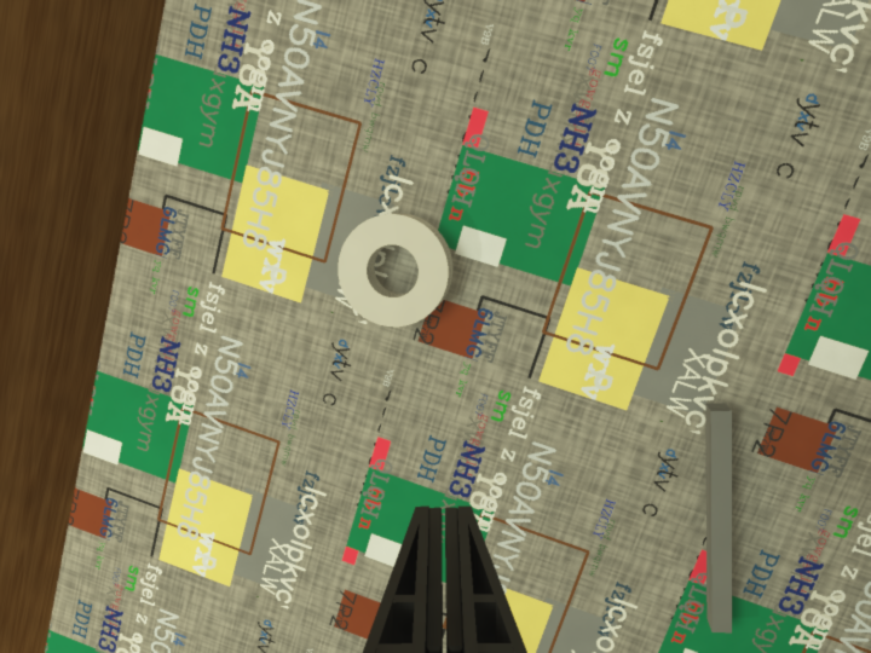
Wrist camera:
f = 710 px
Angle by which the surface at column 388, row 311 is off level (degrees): 0
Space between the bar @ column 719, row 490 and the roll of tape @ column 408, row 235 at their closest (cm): 17.0
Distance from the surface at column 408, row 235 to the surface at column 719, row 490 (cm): 23.8
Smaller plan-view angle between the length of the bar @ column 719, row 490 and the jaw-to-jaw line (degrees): 86
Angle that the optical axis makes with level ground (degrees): 75
